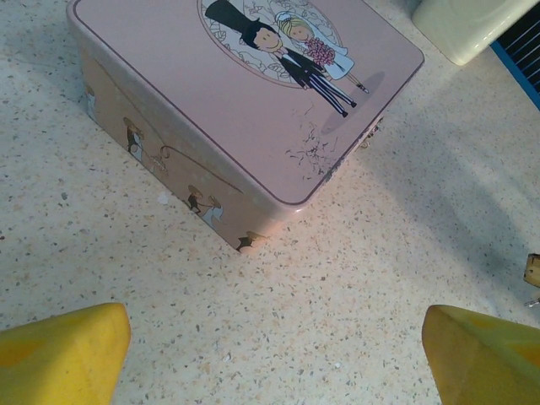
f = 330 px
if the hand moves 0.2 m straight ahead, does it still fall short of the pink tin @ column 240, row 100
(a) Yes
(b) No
b
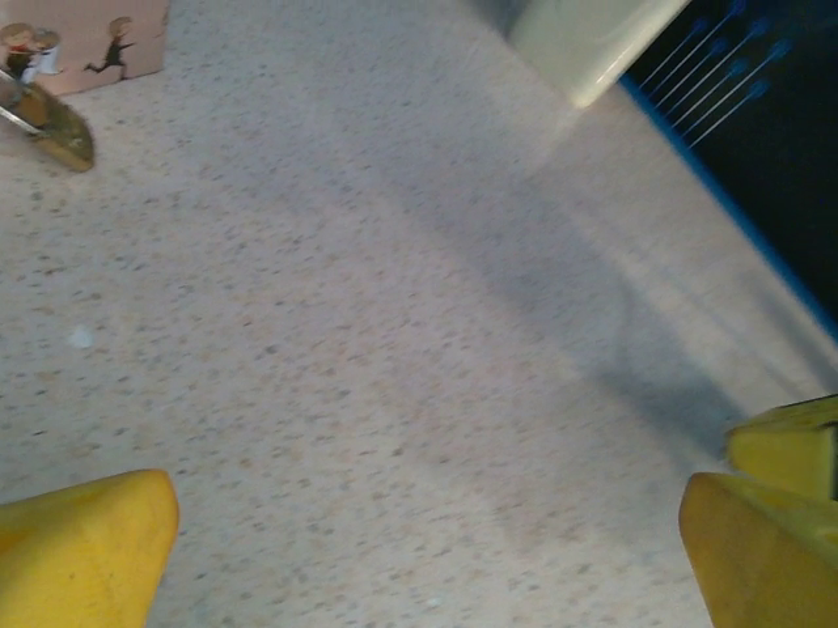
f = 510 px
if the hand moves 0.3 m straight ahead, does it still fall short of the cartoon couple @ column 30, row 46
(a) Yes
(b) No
b
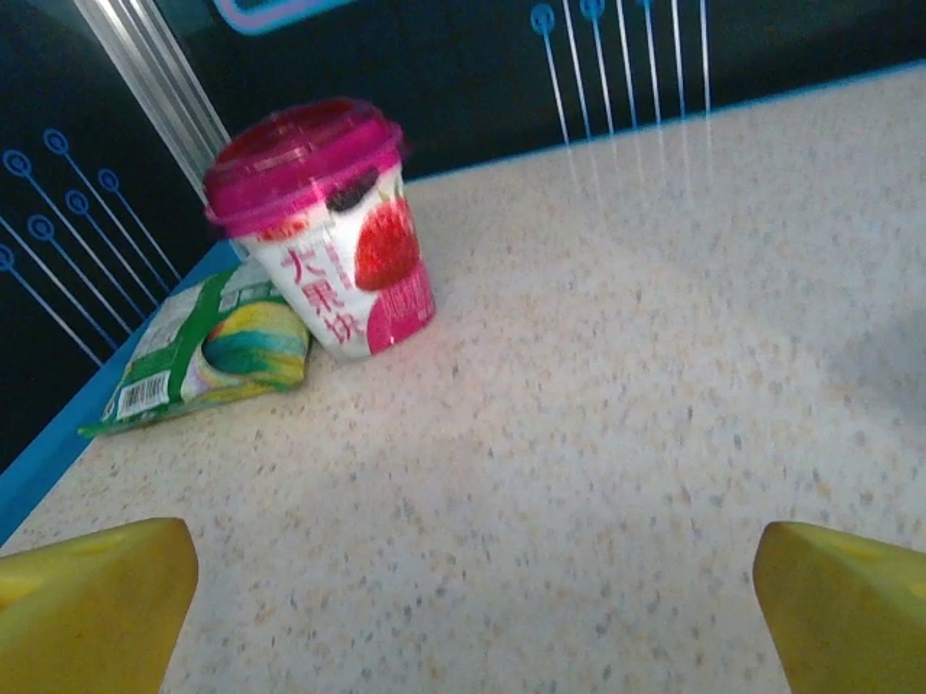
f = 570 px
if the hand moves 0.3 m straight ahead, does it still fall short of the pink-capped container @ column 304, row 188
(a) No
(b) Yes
a
